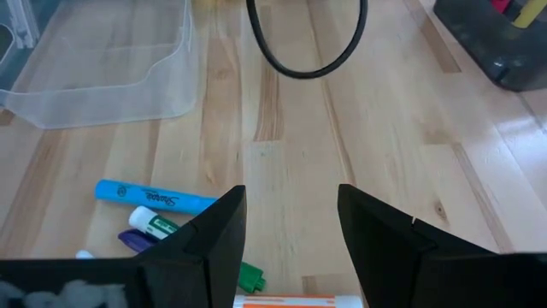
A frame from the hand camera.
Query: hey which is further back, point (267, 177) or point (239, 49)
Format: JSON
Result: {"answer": "point (239, 49)"}
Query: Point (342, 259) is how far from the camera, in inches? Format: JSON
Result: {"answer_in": 8.7}
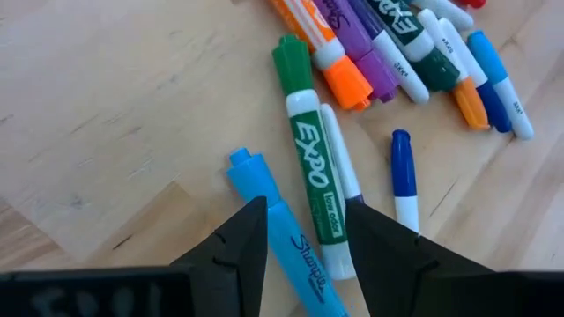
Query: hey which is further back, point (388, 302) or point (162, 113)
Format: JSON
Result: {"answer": "point (162, 113)"}
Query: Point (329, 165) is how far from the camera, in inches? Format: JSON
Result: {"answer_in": 5.3}
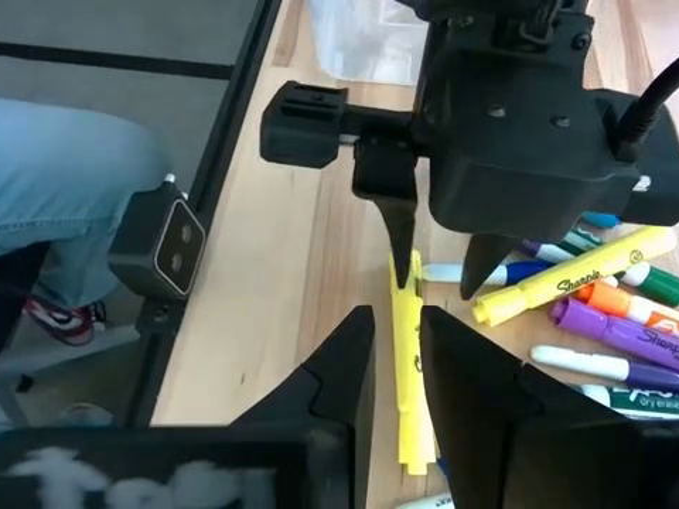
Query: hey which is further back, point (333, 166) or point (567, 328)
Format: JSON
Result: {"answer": "point (333, 166)"}
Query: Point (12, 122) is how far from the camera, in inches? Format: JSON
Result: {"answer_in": 19.6}
